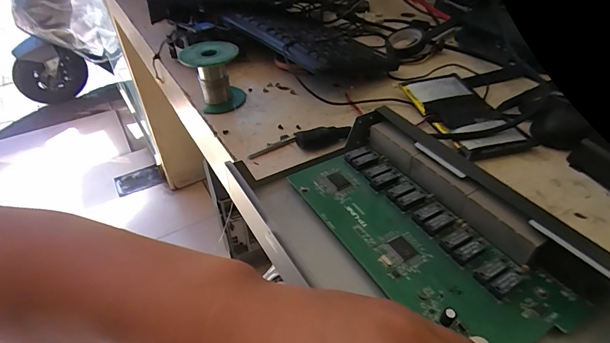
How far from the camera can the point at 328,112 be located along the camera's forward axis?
1.412 feet

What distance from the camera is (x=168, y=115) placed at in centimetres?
108.6

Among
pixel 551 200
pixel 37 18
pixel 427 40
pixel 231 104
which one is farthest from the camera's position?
pixel 37 18

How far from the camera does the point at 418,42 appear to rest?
532 mm

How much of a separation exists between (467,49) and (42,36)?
1.602 metres

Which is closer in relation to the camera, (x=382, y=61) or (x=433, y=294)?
(x=433, y=294)

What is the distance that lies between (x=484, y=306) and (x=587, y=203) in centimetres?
16.2

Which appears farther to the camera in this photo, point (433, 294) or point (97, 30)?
point (97, 30)

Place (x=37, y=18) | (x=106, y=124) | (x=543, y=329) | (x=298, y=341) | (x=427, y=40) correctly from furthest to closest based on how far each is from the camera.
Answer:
(x=106, y=124)
(x=37, y=18)
(x=427, y=40)
(x=543, y=329)
(x=298, y=341)

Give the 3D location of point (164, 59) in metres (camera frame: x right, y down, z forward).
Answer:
(-0.216, -0.172, 0.546)

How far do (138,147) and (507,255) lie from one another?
1563mm

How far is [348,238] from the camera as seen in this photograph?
278 mm

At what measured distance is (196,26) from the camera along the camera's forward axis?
0.499 m

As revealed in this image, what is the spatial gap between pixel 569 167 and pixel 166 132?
1.090 m

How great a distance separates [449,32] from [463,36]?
2.6 centimetres

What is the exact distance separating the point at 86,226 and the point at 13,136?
1.841 m

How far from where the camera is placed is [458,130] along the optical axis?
1.235 feet

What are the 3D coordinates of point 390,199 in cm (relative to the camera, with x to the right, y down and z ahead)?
(7.3, 2.4, 30.3)

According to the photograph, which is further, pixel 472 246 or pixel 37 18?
pixel 37 18

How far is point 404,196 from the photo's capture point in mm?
300

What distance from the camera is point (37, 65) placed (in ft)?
5.137

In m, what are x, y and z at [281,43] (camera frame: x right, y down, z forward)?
(-0.032, -0.173, 0.478)

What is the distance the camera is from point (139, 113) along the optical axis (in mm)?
1654
